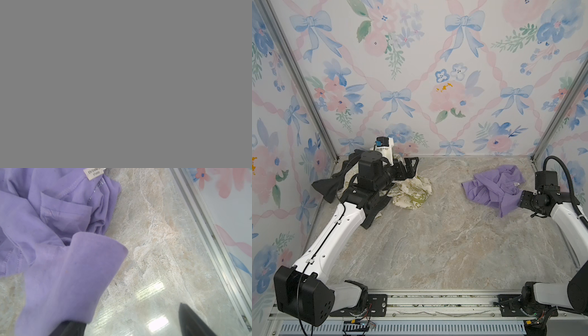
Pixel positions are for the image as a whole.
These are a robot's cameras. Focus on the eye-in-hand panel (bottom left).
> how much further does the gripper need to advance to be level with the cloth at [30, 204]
0.128m
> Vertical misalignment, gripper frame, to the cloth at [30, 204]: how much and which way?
0.046m up
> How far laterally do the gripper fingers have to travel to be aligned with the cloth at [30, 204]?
0.149m left
